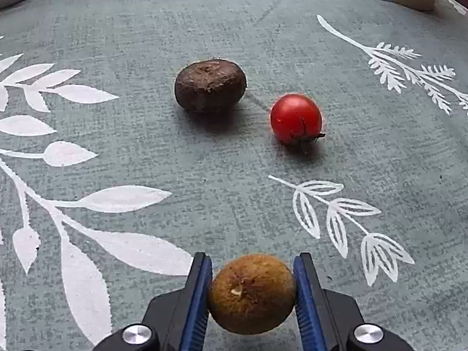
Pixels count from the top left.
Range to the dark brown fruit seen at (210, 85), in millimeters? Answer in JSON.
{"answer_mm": 190}
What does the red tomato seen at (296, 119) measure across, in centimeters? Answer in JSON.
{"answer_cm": 2.7}
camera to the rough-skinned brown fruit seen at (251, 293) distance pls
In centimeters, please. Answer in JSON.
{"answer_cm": 10.3}
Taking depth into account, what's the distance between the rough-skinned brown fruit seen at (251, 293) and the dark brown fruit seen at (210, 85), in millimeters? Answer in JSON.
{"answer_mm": 120}
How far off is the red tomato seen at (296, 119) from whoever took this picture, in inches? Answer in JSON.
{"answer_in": 7.3}
